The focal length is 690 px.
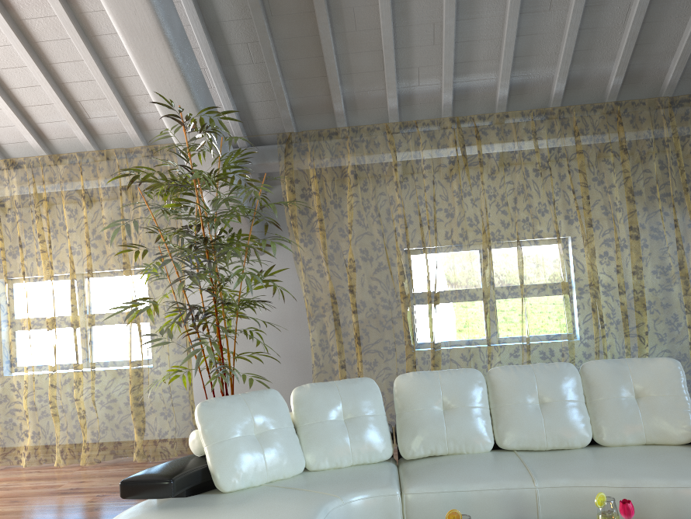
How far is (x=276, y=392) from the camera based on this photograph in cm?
345

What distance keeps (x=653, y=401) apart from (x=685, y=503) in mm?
650

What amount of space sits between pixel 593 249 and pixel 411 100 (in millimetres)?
9963

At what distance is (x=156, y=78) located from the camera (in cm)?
440

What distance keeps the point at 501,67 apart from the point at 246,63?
1882mm

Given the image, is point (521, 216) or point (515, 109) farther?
point (521, 216)

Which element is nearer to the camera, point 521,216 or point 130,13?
point 130,13

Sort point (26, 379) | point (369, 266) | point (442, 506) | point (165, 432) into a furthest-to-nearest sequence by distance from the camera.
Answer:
point (26, 379)
point (165, 432)
point (369, 266)
point (442, 506)

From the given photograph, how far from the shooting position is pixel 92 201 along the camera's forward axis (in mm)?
13528

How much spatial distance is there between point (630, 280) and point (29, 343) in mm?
11069

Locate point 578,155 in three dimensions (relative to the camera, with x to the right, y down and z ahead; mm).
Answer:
(5154, -2307, 15270)

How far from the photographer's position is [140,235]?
1183 centimetres

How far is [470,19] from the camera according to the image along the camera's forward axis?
478cm

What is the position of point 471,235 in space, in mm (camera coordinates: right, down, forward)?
(2055, -398, 11237)

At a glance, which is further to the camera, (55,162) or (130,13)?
(55,162)

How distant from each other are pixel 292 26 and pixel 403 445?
2959 millimetres

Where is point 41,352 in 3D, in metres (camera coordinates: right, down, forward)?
(-6.04, 1.84, 13.62)

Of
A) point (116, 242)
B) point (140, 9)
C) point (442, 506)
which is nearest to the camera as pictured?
point (442, 506)

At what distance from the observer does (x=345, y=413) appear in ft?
11.4

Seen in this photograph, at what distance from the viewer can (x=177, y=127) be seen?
14.7 ft

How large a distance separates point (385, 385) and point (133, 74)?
6963mm

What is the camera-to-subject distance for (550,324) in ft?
34.9

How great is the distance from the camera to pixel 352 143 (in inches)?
463
